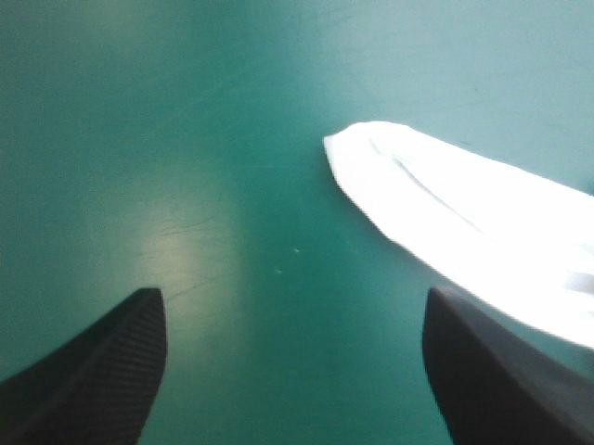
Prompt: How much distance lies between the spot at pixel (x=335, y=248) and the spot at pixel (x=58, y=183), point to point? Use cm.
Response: about 13.9 centimeters

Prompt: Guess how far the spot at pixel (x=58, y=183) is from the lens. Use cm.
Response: about 22.6 centimeters

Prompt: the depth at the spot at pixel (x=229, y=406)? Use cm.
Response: about 22.5 centimeters

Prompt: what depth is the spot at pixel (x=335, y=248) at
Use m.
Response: about 0.212 meters

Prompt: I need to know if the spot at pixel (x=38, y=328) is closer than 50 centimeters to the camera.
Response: yep

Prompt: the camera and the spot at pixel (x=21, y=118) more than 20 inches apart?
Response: nope

